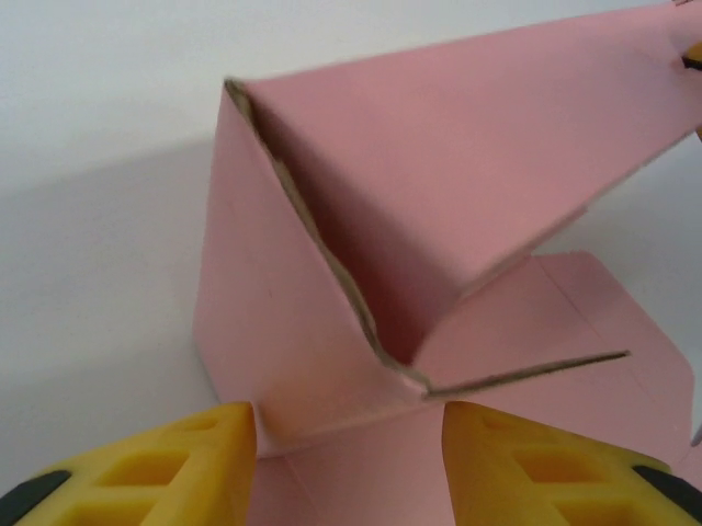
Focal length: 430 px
Are the camera and the table located at <99, 132> more than 20 inches apart? Write 1 for yes and 0 for no.
Answer:
0
Measure the straight-line distance from pixel <211, 50> to the table located at <99, 132>.
Answer:
approximately 2.8 inches
Calculate the distance from pixel <182, 19> to pixel <700, 435>.
Answer:
approximately 11.8 inches
How much distance separates the camera from pixel <211, 50>?
Answer:
approximately 8.0 inches
Let me know the depth of pixel <700, 435>.
Answer:
approximately 7.1 inches
Tell me the distance between the camera and pixel <524, 263>.
Answer:
approximately 8.1 inches
